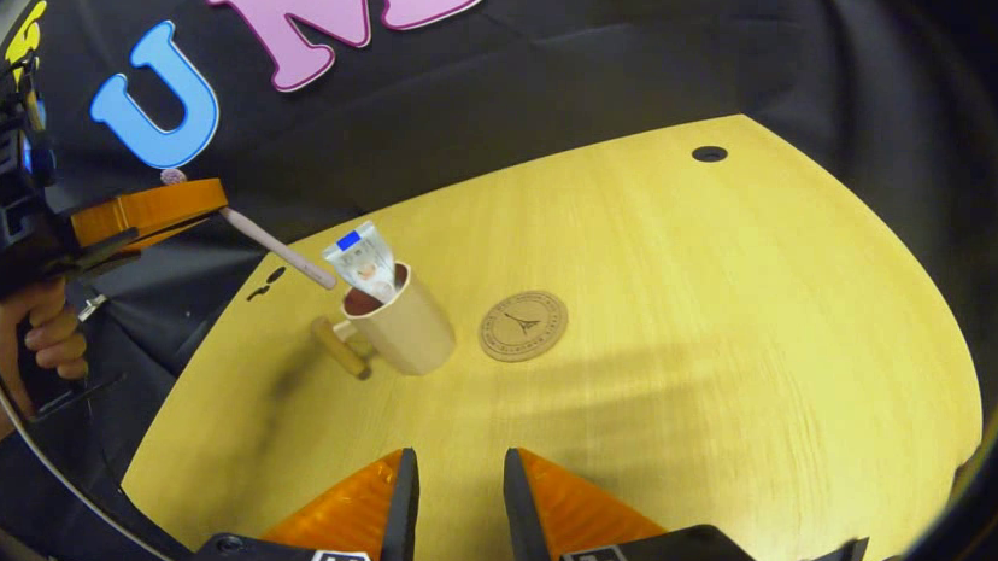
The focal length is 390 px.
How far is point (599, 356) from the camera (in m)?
0.304
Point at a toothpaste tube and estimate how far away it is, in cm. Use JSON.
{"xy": [360, 258], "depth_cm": 31.5}
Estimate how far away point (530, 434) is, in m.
0.275
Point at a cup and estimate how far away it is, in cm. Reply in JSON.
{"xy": [404, 325], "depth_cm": 33.8}
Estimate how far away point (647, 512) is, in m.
0.185
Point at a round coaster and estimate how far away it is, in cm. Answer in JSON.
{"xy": [522, 327], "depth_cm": 36.9}
